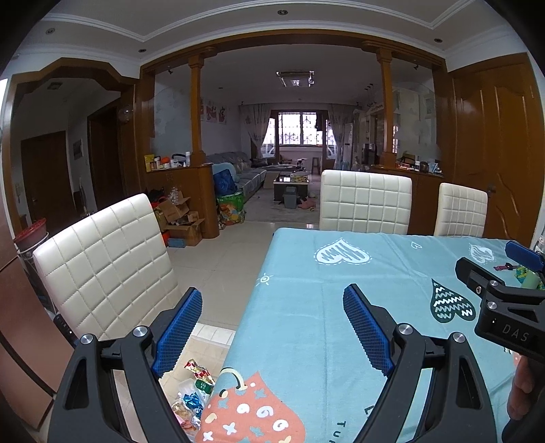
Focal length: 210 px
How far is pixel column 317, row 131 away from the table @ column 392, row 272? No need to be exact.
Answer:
Straight line: 5.1 meters.
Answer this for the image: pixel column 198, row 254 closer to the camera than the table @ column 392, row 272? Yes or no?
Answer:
no
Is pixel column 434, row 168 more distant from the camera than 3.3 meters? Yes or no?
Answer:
no
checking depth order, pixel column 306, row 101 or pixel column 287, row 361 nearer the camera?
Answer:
The nearer one is pixel column 287, row 361.
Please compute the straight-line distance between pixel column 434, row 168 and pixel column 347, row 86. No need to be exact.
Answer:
They're about 2.9 meters apart.
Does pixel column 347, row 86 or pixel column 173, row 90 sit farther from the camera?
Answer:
Looks like pixel column 347, row 86.
